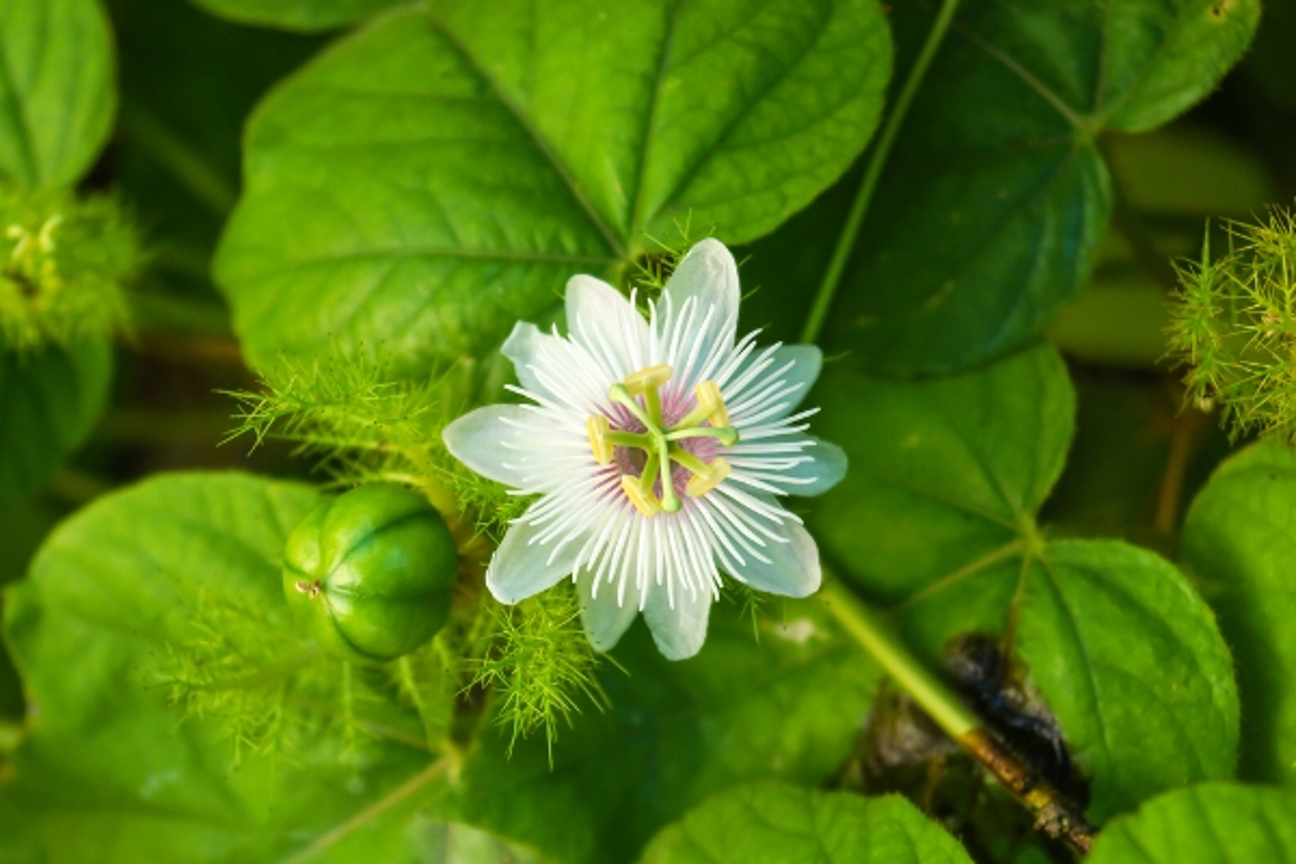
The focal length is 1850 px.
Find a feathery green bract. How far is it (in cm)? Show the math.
Location: (541, 664)
Edges: (549, 590), (551, 761)
Apparent size = √((551 − 549)² + (761 − 590)²) = 171 px
Actual size ≈ 1.7 cm
Depth = focal length × actual size ÷ apparent size = 1850 × 1.7 ÷ 171 = 18.4 cm
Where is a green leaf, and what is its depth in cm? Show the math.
Location: (1022, 582)
Edges: (841, 370), (1221, 776)
Apparent size = √((1221 − 841)² + (776 − 370)²) = 556 px
Actual size ≈ 6.5 cm
Depth = focal length × actual size ÷ apparent size = 1850 × 6.5 ÷ 556 = 21.6 cm
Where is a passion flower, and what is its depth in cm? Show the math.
Location: (653, 456)
Edges: (610, 646), (692, 249)
Apparent size = √((692 − 610)² + (646 − 249)²) = 405 px
Actual size ≈ 4.0 cm
Depth = focal length × actual size ÷ apparent size = 1850 × 4.0 ÷ 405 = 18.3 cm
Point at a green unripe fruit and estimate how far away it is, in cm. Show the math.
Location: (370, 573)
Edges: (322, 646), (422, 497)
Apparent size = √((422 − 322)² + (646 − 497)²) = 179 px
Actual size ≈ 1.8 cm
Depth = focal length × actual size ÷ apparent size = 1850 × 1.8 ÷ 179 = 18.6 cm
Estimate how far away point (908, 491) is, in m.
0.219
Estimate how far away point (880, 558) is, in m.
0.220
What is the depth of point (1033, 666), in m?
0.209
